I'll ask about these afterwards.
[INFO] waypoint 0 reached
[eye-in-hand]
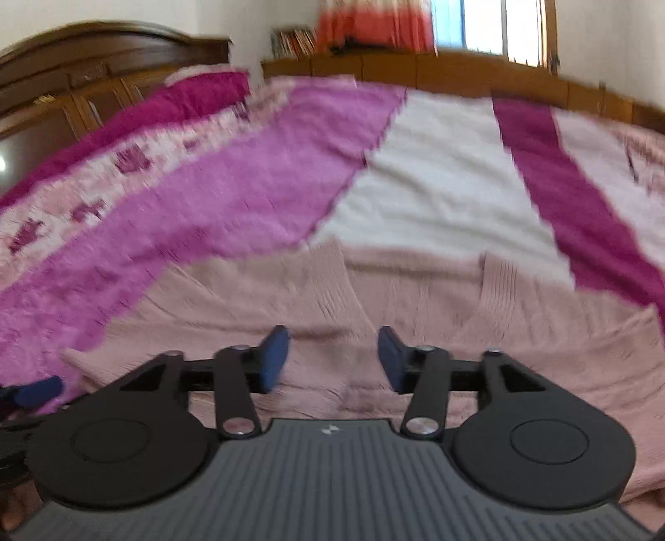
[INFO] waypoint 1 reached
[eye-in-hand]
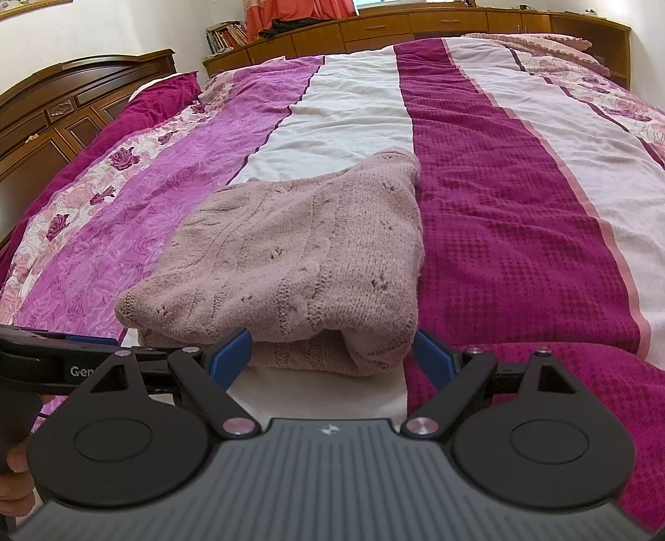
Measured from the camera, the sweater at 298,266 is 177 millimetres away.
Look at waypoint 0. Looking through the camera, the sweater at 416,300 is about 249 millimetres away.
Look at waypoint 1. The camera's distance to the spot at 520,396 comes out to 60 millimetres.
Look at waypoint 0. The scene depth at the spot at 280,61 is 2071 millimetres.
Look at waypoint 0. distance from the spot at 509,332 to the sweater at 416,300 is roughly 82 millimetres
